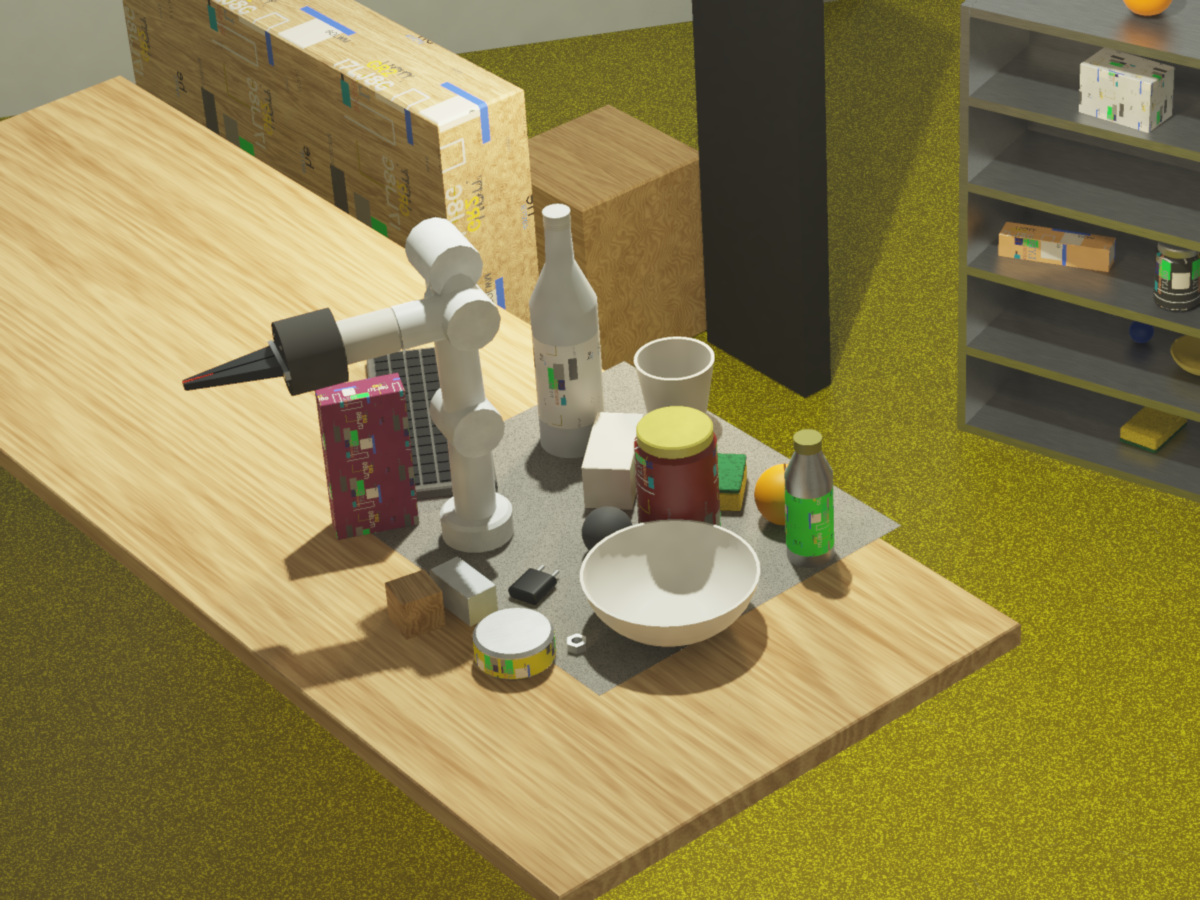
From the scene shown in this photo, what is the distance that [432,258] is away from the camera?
311.9 centimetres

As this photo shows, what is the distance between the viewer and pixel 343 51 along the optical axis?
4.274m

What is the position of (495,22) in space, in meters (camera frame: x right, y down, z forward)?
(-0.214, -0.876, 6.256)

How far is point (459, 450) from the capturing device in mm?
3249

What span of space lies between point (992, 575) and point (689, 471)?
61.34 inches

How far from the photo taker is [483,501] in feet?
10.860

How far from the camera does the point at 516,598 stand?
325.3 cm

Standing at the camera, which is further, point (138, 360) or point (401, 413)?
point (138, 360)

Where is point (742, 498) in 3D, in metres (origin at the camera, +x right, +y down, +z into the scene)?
(0.158, 0.054, 3.377)

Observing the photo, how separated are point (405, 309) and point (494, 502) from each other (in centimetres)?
29.6

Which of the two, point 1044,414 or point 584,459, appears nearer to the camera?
point 584,459

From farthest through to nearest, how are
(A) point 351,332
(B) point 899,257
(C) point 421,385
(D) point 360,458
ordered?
(B) point 899,257 > (C) point 421,385 > (D) point 360,458 > (A) point 351,332

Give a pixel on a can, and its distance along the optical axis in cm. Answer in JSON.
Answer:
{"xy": [514, 644], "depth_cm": 313.3}

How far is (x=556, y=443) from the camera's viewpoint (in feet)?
11.374

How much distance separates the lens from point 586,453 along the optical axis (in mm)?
3380

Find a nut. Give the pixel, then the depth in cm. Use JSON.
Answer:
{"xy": [577, 644], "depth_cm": 316.7}

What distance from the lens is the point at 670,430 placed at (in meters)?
3.238

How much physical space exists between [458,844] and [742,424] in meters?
1.108

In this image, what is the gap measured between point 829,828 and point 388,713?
126.5cm
